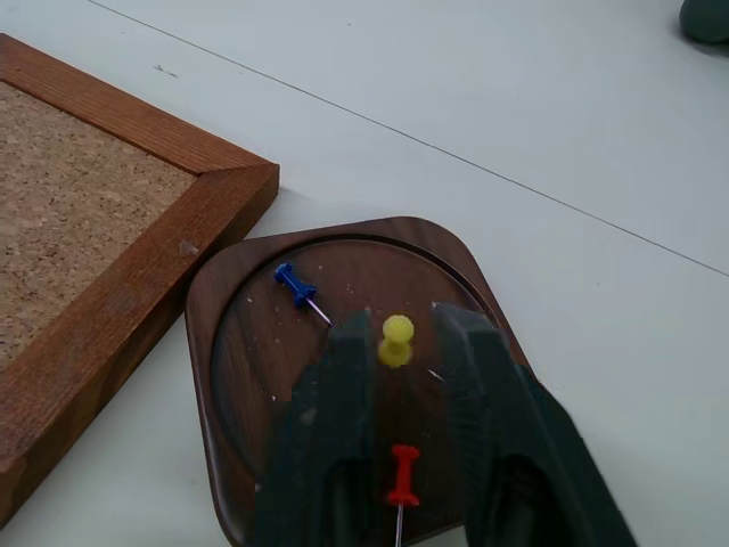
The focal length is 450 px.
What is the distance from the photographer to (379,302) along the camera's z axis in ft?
0.441

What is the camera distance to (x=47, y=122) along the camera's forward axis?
14.7cm

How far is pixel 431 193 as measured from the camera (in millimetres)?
179

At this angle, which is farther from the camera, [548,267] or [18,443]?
[548,267]

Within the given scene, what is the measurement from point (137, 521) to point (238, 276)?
0.214 feet

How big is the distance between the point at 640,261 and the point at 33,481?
0.212m

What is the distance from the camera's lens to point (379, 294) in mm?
136

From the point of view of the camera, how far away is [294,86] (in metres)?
0.201

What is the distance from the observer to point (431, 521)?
10.3 centimetres

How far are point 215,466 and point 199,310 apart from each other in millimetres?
40

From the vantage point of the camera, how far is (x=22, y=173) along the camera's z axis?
0.440ft

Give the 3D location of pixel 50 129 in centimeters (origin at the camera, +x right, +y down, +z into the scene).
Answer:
(-10.2, -4.8, 14.6)

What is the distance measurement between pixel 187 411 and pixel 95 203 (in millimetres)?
69

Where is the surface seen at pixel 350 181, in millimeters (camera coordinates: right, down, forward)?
(-3, -37, 175)

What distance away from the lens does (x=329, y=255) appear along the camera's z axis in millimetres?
140

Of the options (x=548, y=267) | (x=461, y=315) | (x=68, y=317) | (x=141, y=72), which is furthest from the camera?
(x=141, y=72)

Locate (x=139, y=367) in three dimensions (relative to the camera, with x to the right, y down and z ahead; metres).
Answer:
(-0.060, 0.025, 0.121)

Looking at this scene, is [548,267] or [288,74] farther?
[288,74]

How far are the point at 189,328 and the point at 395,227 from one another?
71 mm

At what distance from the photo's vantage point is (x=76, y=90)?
0.156 m

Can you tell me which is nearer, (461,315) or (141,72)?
(461,315)

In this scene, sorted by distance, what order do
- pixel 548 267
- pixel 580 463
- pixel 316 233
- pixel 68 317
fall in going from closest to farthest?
pixel 580 463, pixel 68 317, pixel 316 233, pixel 548 267
